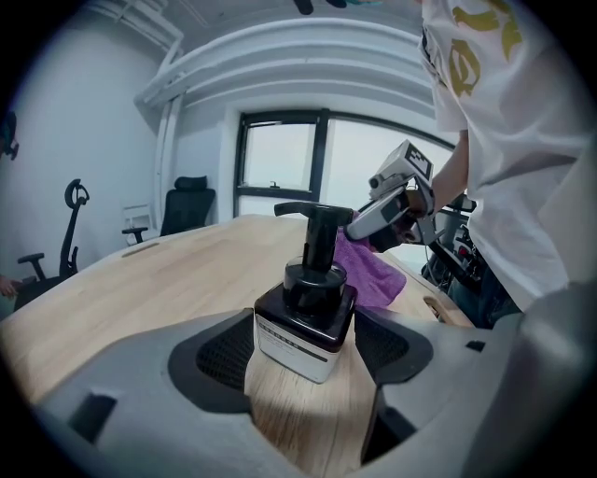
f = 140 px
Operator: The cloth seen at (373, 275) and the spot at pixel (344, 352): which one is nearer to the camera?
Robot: spot at pixel (344, 352)
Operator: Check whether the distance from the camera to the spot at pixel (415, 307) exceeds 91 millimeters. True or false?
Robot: True
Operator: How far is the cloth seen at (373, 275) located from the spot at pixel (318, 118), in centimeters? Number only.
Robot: 156.9
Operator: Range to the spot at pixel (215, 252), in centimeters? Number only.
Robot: 29.9
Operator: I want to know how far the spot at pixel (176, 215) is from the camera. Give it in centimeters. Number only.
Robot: 101.7
